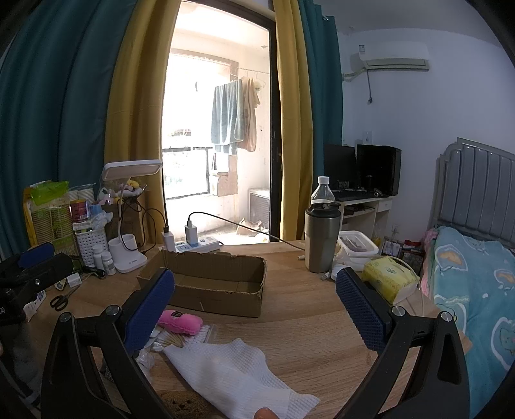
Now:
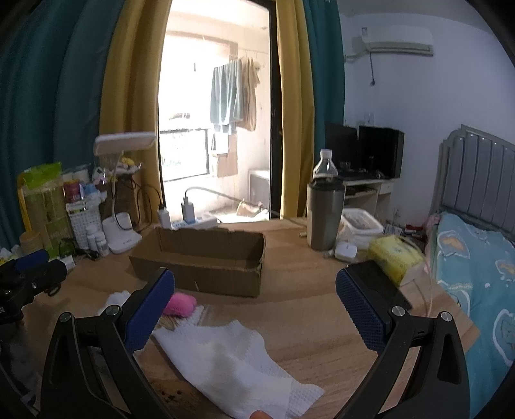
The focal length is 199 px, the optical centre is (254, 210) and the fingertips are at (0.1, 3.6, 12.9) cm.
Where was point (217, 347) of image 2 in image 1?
[222, 362]
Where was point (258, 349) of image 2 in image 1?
[260, 364]
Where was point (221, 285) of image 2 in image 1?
[225, 307]
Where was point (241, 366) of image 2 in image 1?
[244, 378]
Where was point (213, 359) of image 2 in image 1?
[218, 372]
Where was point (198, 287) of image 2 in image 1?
[203, 308]
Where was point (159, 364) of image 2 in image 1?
[168, 377]
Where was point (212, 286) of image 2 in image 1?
[216, 307]
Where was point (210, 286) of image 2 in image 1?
[215, 307]
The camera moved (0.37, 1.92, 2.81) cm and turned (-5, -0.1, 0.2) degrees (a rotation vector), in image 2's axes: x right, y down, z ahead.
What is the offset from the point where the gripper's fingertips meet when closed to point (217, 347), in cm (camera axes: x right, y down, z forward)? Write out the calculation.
Match in image 1: (222, 362)
Lens distortion: too large to triangulate
Depth by eye ≈ 20.3 cm
Right of the camera ≈ -4.6 cm
Down from the camera ≈ 17.2 cm
From the fingertips = (right, down, depth) − fingertips = (-4.6, 17.2, 20.3) − (0.1, 3.6, 12.9) = (-4.7, 13.6, 7.4) cm
Between the fingers? no
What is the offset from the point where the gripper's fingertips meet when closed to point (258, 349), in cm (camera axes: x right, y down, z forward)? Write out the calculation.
Match in image 1: (260, 364)
Lens distortion: too large to triangulate
Depth by eye ≈ 20.5 cm
Right of the camera ≈ 0.5 cm
Down from the camera ≈ 17.4 cm
From the fingertips = (right, down, depth) − fingertips = (0.5, 17.4, 20.5) − (0.1, 3.6, 12.9) = (0.4, 13.8, 7.6) cm
Between the fingers? no
